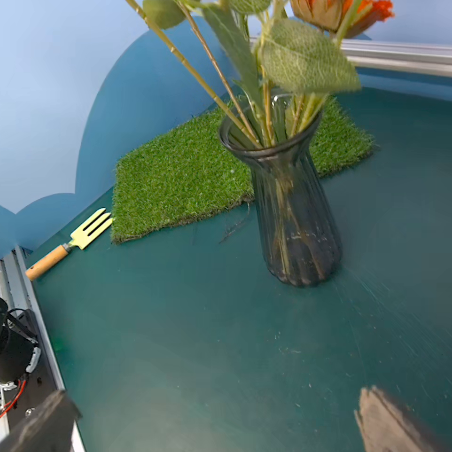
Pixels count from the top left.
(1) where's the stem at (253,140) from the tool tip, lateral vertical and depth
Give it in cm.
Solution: 4 to the right, 3 up, 26 forward
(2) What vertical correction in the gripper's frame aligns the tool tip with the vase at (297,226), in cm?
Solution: 6 down
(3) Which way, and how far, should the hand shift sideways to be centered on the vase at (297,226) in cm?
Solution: 10 to the right
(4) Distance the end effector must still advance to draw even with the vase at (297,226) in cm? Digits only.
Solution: 26
